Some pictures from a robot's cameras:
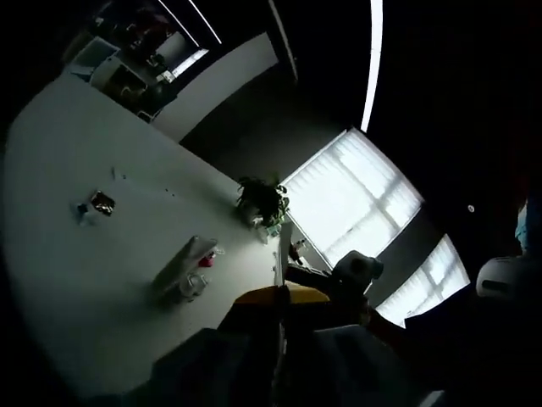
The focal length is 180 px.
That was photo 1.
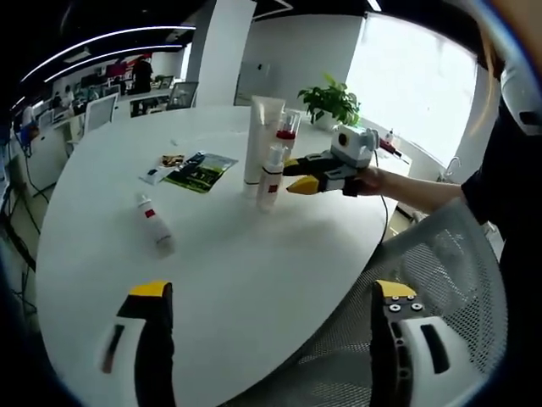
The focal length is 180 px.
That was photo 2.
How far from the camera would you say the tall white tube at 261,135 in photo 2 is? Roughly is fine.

1 ft

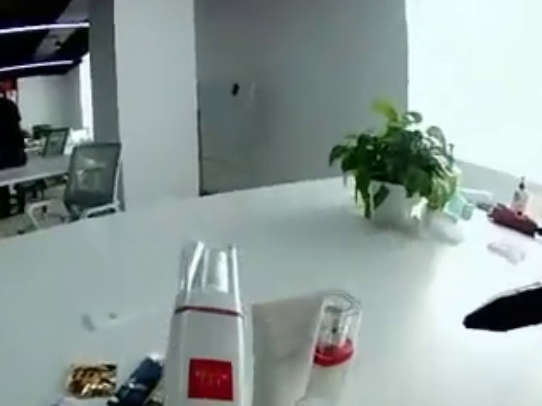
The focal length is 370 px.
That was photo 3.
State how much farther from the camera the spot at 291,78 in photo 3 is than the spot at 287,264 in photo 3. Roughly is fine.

8 ft

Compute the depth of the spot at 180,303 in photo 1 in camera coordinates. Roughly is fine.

1 ft

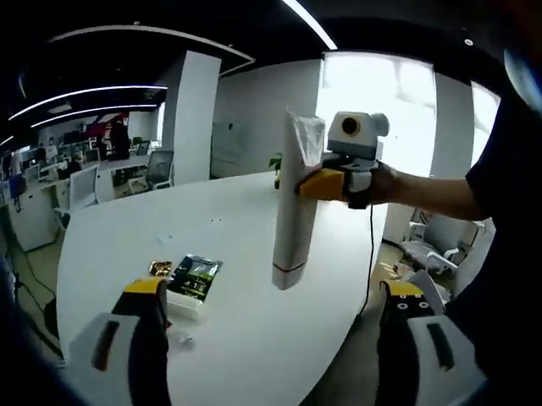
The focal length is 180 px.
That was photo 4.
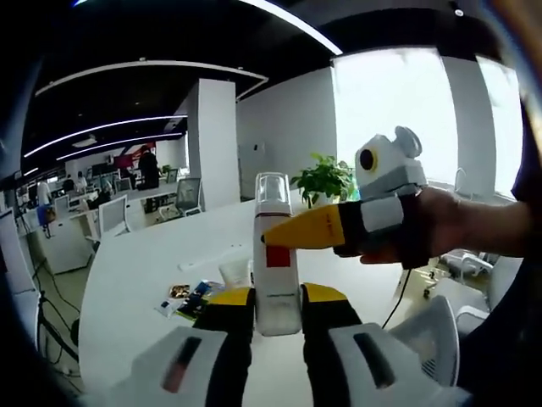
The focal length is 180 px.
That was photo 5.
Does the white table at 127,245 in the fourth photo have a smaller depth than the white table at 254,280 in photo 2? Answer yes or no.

no

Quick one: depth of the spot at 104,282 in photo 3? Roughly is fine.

2 ft

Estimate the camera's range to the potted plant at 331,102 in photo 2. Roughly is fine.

3 ft

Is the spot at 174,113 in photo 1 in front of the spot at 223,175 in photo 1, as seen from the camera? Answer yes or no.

no

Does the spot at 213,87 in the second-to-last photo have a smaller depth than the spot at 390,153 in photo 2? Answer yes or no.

no

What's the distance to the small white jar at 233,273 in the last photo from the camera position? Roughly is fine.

1 ft

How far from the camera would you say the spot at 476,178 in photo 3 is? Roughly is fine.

7 ft

